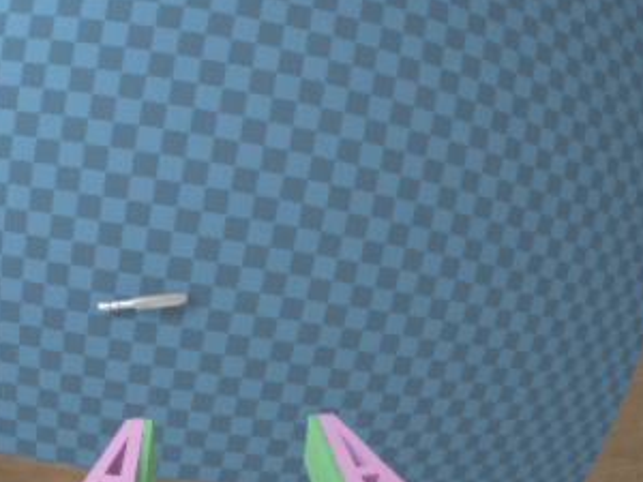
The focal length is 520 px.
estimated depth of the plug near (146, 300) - 15.1 inches
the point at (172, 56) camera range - 14.3 inches
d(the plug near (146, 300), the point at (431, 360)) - 10.4 inches
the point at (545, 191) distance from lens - 18.6 inches
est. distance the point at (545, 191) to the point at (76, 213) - 16.3 inches
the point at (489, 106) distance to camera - 17.3 inches
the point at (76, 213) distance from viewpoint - 14.4 inches
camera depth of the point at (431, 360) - 18.7 inches
